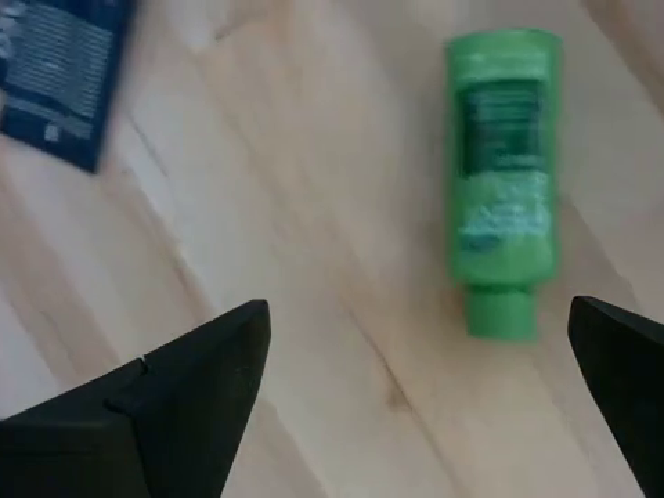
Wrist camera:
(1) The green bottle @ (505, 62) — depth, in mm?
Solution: 138
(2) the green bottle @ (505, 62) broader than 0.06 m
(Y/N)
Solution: N
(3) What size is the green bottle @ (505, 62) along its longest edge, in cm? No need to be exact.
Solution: 10
